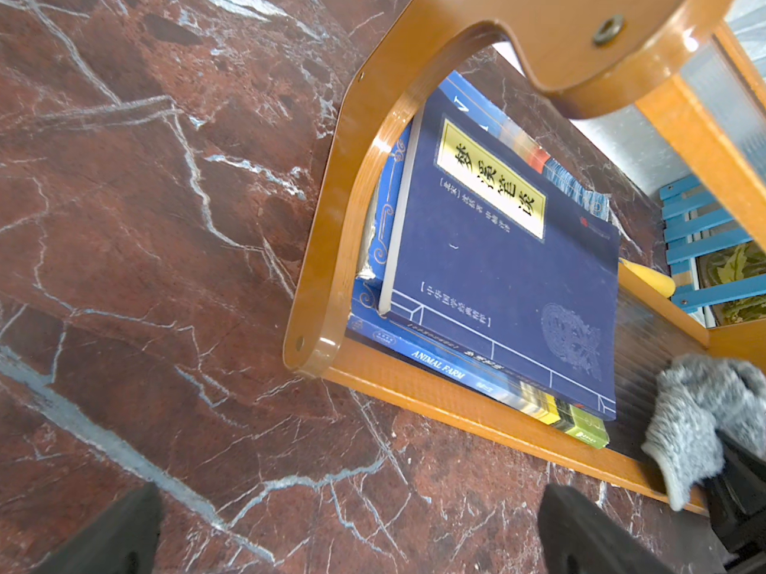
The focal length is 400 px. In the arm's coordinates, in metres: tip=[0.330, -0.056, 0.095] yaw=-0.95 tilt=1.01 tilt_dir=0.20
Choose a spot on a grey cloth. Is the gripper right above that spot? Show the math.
Grey cloth: pixel (716, 393)
Spot straight below the gripper: (234, 492)
Offset right in the picture ~ 0.380 m
Offset up in the picture ~ 0.059 m
Picture right, in the arm's axes = (cos(yaw), sin(yaw)) = (cos(-0.95), sin(-0.95)) = (0.582, -0.813)
Picture up, in the arm's axes = (-sin(yaw), cos(yaw)) = (0.813, 0.582)
Move = offset right * picture right + offset up * picture up = 0.380 * (0.582, -0.813) + 0.059 * (0.813, 0.582) = (0.269, -0.275) m
Goal = tip + move = (0.330, -0.056) + (0.269, -0.275) = (0.599, -0.331) m
Distance to move = sqrt(0.269**2 + (-0.275)**2) = 0.385 m
Lined up (within 0.02 m)? 0.385 >= 0.02, so no
